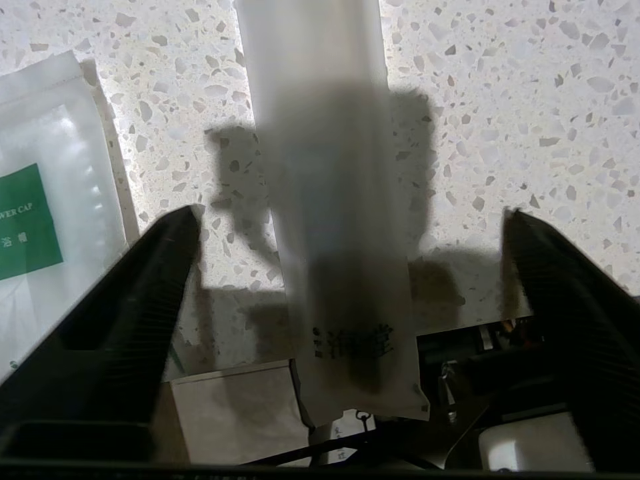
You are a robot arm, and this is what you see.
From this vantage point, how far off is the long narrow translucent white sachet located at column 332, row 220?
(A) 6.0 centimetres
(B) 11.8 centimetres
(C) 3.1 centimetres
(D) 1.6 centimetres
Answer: B
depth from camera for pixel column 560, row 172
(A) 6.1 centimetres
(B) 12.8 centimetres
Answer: B
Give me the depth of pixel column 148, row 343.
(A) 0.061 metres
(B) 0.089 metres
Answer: B
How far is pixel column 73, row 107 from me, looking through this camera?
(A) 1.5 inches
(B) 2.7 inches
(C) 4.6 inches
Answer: C
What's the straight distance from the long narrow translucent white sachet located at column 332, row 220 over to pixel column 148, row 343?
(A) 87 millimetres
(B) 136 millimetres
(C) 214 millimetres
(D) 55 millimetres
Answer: D
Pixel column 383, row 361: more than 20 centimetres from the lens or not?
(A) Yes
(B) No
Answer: B
